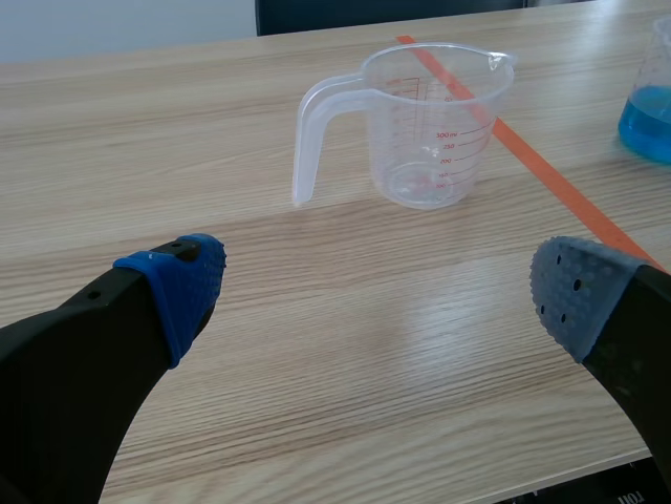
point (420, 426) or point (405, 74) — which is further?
point (405, 74)

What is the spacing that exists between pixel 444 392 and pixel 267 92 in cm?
36.4

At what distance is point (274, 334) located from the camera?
22.5cm

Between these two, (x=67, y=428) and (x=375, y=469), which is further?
(x=375, y=469)

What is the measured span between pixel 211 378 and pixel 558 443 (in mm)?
165

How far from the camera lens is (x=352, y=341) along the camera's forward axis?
0.723ft

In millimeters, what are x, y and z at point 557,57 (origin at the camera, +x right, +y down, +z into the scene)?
(261, -242, 489)

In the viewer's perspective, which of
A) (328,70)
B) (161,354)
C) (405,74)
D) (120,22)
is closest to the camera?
(161,354)

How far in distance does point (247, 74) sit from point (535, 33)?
389mm

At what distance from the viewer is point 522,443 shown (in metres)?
0.181

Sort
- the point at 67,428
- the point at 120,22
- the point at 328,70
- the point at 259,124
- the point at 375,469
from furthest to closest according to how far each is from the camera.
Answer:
the point at 120,22 → the point at 328,70 → the point at 259,124 → the point at 375,469 → the point at 67,428

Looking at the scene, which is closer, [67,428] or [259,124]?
[67,428]

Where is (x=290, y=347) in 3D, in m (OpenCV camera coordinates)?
(-0.026, 0.047, 0.219)

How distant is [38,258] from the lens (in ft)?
0.892

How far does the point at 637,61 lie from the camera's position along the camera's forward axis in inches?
18.56

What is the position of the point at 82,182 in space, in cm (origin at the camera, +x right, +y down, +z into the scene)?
(-20.9, -6.3, 33.2)

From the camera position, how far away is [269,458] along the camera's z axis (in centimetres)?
18.0

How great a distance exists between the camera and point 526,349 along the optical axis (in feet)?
0.701

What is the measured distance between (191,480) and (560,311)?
0.529 ft

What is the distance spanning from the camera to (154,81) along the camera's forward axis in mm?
469

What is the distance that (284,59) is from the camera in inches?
19.92

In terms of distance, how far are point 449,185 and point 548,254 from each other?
0.181 m

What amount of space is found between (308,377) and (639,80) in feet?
1.105
